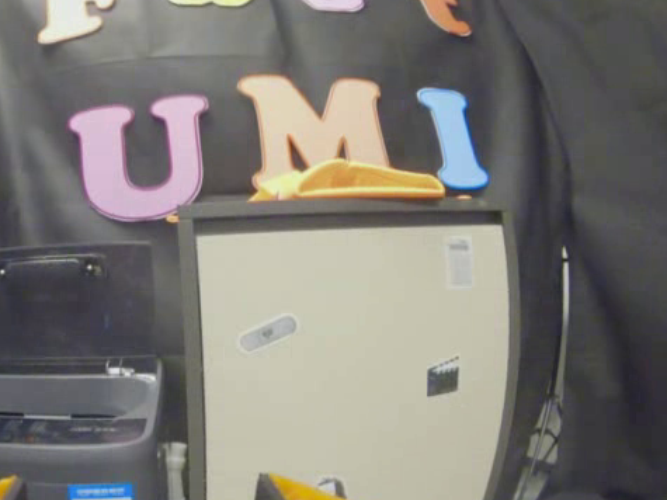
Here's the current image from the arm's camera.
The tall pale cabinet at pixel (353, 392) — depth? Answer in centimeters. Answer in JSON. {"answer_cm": 43.7}
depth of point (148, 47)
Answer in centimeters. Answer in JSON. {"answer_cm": 95.1}
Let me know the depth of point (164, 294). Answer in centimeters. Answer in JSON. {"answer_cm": 90.3}
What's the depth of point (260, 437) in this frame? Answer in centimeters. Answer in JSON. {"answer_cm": 40.8}
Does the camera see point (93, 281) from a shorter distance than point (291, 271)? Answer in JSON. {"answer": false}
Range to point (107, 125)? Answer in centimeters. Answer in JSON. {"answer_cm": 90.5}
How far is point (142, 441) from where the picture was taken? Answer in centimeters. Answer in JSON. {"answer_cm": 38.8}
